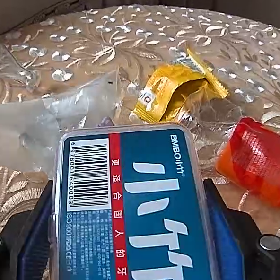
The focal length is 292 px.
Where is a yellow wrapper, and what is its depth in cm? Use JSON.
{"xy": [171, 87], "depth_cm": 25.8}
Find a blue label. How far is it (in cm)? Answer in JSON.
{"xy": [136, 232], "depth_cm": 8.8}
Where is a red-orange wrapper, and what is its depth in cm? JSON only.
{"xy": [261, 161], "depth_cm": 18.4}
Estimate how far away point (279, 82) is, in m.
0.341
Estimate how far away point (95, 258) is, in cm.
8.2
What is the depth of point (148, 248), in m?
0.084
